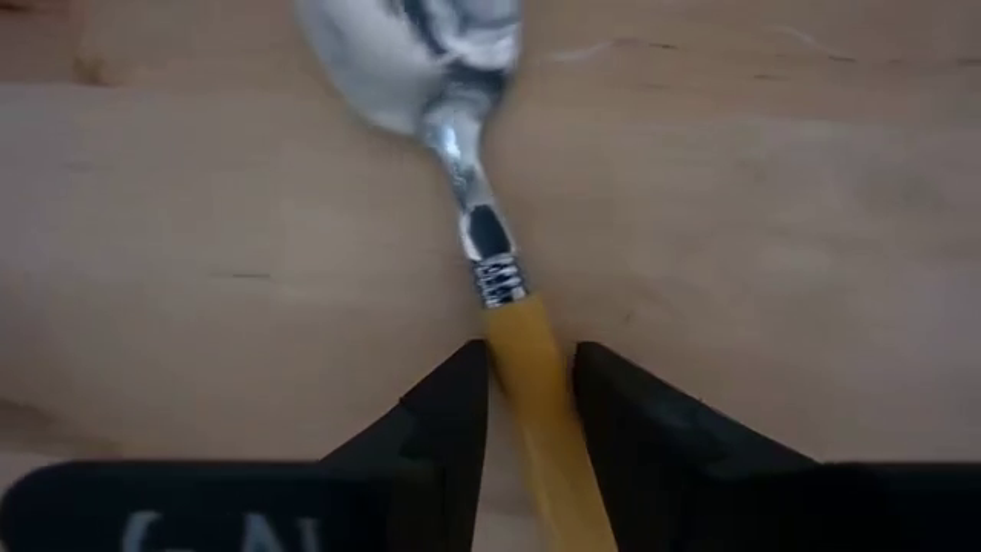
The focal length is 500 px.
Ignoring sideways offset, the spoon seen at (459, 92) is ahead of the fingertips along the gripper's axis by 8 mm.
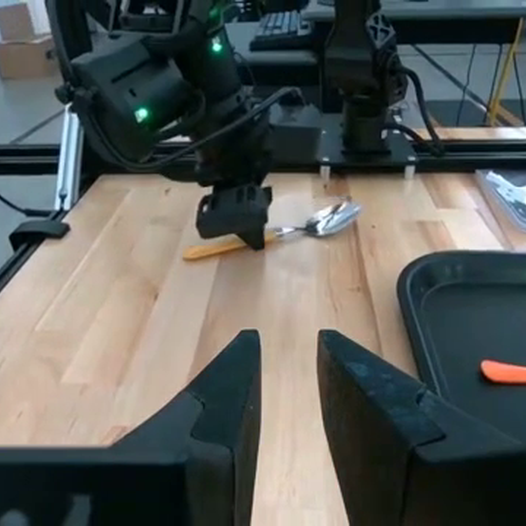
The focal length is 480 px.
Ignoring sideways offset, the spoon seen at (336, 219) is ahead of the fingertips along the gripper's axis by 390 mm.
